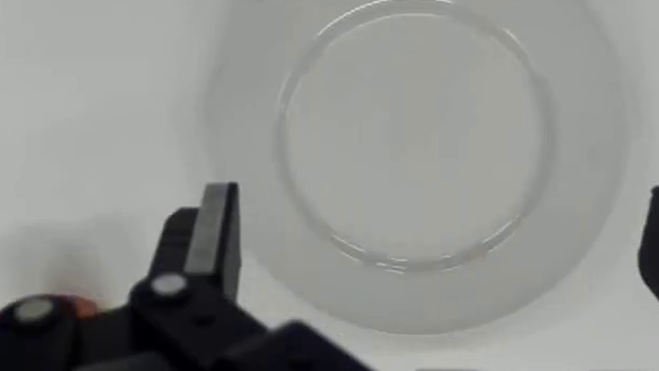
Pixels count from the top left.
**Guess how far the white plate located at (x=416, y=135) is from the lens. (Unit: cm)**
48 cm.

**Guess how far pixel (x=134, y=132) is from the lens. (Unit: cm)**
49 cm.

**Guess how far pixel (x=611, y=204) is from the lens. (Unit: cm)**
46 cm.

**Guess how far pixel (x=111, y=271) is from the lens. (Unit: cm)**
52 cm.

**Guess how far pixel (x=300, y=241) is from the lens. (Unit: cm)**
49 cm.

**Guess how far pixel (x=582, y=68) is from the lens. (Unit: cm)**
45 cm.

